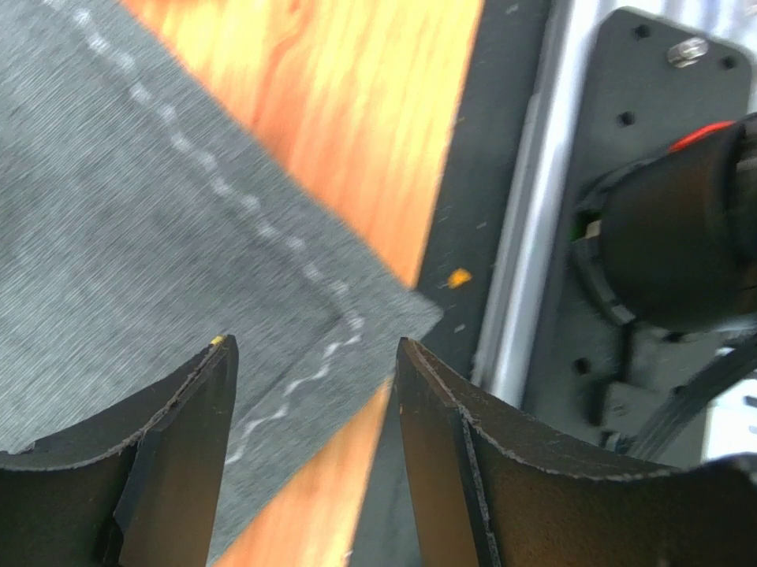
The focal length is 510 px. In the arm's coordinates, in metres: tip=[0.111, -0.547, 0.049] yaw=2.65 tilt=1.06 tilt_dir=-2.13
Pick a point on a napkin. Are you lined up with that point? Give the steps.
Napkin: pixel (20, 213)
Spot straight below the gripper: (306, 358)
Error right in the picture ≈ -0.101 m
Error up in the picture ≈ 0.048 m
Picture right, in the arm's axes = (cos(yaw), sin(yaw)) = (cos(2.65), sin(2.65)) = (-0.882, 0.472)
Picture up, in the arm's axes = (-sin(yaw), cos(yaw)) = (-0.472, -0.882)
Move = error right × picture right + error up × picture up = -0.101 × (-0.882, 0.472) + 0.048 × (-0.472, -0.882) = (0.066, -0.090) m
New position = tip + move = (0.111, -0.547) + (0.066, -0.090) = (0.177, -0.637) m
Length of the move = √(0.066² + (-0.090)²) = 0.112 m
Lined up (within 0.02 m)? 0.112 ≥ 0.02, so no
